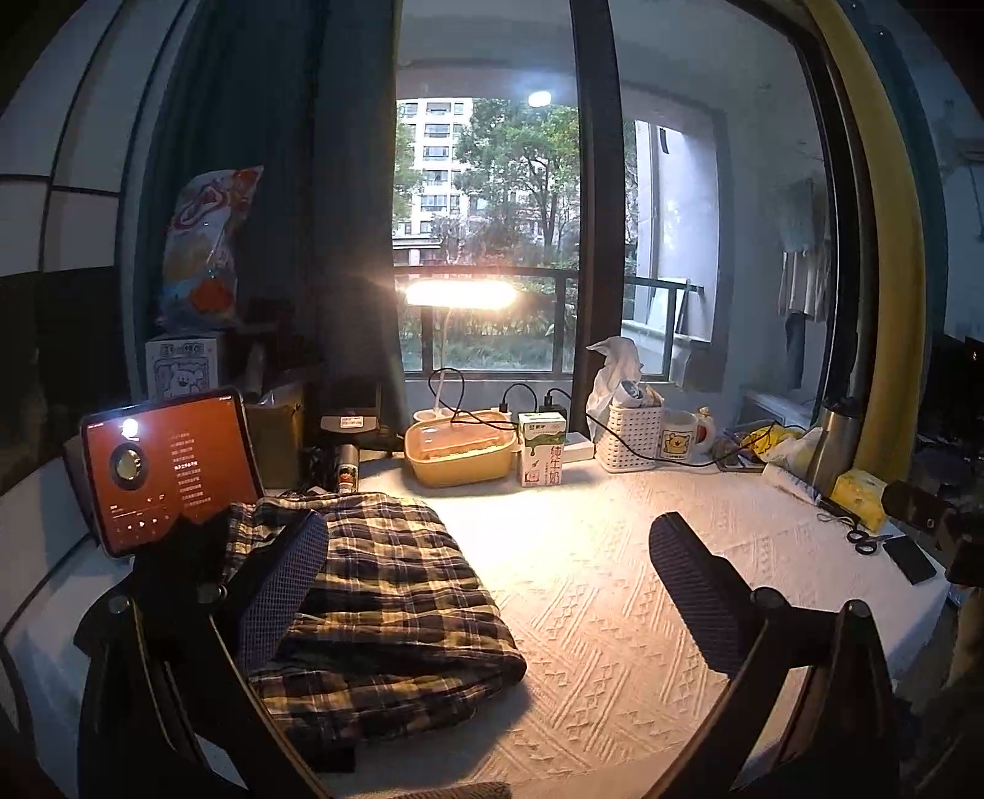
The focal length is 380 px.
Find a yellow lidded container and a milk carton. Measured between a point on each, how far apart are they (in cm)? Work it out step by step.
Yellow lidded container: at (459, 452), depth ≈ 54.9 cm
Milk carton: at (542, 449), depth ≈ 56.2 cm
Offset across the image ≈ 12.3 cm
Depth offset = 56.2 − 54.9 = 1.3 cm
Straight-line distance = √(offset across the image² + depth offset²) = √(12.3² + 1.3²) = 12.4 cm
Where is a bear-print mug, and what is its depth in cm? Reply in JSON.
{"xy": [680, 437], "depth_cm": 60.8}
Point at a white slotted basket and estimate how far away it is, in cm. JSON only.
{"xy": [634, 437], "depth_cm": 59.6}
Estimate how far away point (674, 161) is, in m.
2.184
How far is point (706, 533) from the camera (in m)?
0.431
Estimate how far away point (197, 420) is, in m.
0.371
